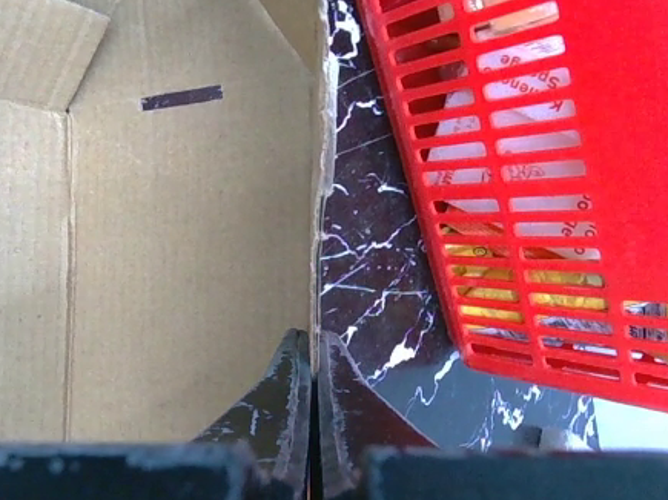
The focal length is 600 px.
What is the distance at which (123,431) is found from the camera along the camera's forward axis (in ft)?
0.59

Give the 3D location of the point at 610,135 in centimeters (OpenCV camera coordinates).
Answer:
(12.7, -5.3, 28.0)

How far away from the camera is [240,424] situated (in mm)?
87

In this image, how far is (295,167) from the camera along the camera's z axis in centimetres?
16.5

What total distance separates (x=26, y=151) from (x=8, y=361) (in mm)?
65

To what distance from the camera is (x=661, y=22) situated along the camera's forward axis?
24.7 cm

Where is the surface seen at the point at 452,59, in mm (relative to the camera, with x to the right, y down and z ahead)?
(60, -97, 310)

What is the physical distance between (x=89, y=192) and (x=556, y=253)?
0.812ft

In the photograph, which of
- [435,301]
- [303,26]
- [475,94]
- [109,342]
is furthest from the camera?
[435,301]

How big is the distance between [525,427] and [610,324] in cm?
22.6

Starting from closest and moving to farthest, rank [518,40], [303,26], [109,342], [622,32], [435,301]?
[303,26]
[109,342]
[622,32]
[518,40]
[435,301]

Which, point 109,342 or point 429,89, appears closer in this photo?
point 109,342

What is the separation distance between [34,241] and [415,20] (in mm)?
226

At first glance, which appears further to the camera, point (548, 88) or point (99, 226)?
point (548, 88)

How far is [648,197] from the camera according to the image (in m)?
0.28

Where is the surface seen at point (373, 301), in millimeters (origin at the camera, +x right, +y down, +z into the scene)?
(23, 30, 344)

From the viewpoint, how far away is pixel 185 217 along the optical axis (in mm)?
180

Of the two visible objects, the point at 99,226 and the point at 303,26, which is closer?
the point at 303,26

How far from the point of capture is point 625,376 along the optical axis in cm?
33.0

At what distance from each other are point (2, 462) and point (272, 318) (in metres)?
0.13

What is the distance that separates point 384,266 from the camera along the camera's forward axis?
35.4 centimetres

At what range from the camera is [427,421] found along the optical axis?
385 millimetres

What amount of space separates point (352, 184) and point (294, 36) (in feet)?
0.57
